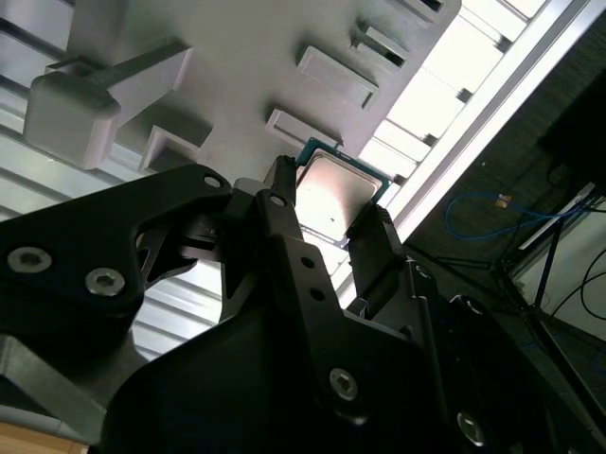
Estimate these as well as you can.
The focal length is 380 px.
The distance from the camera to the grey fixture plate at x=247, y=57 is 10.1 inches.
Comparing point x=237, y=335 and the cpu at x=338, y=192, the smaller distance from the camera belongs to point x=237, y=335.
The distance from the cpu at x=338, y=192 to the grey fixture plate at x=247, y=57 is 6.2 inches.
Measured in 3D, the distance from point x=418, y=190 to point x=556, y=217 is 35.6 inches.
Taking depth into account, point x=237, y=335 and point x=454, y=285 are 57.2 inches apart.
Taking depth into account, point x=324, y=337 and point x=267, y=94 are 9.1 inches apart.
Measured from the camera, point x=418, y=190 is 12.6 inches away.
